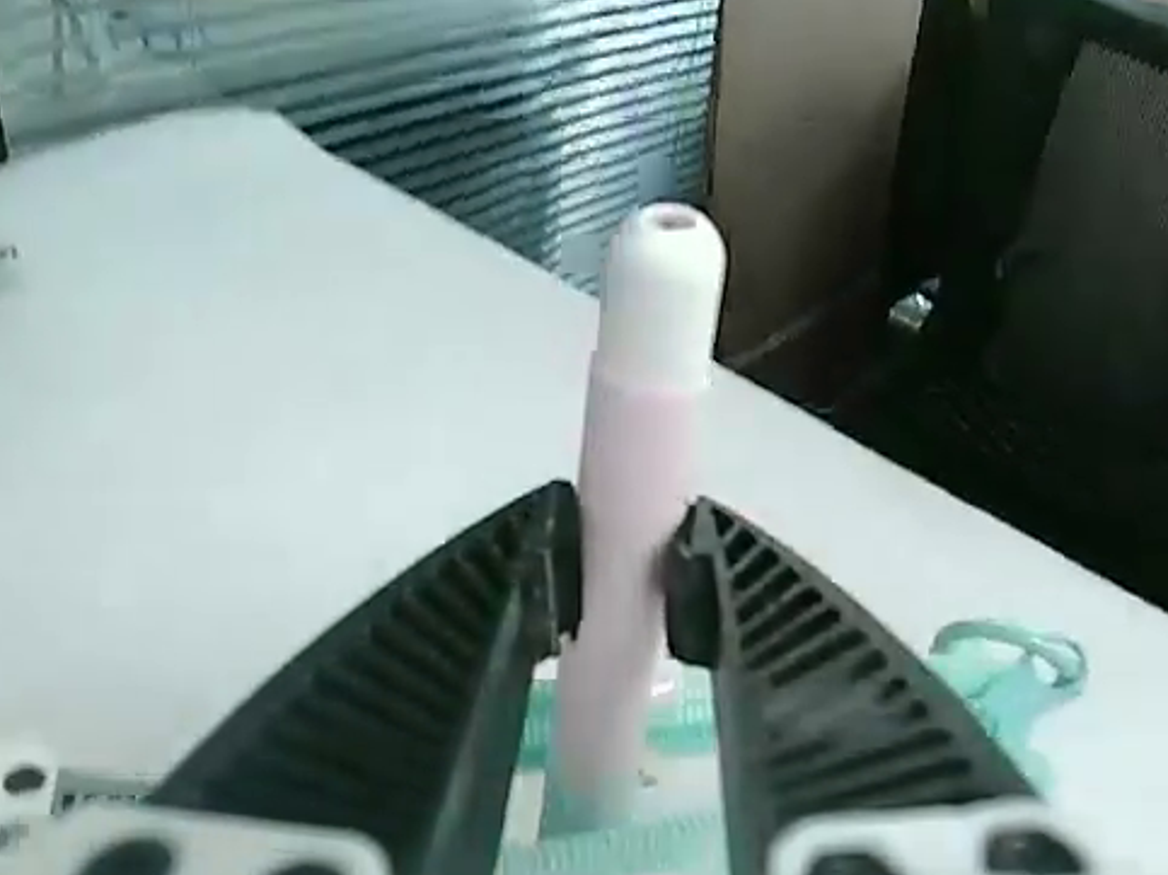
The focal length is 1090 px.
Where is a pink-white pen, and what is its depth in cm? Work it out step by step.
Location: (663, 288)
Edge pixels: (581, 515), (675, 526)
Size in the image = sqrt((675 - 581)^2 + (526 - 515)^2) = 95 px
Actual size: about 1.2 cm
Depth = focal length * actual size / size in the image = 1090 * 1.2 / 95 = 13.8 cm
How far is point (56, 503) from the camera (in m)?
0.431
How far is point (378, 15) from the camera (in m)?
0.867
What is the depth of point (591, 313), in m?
0.601
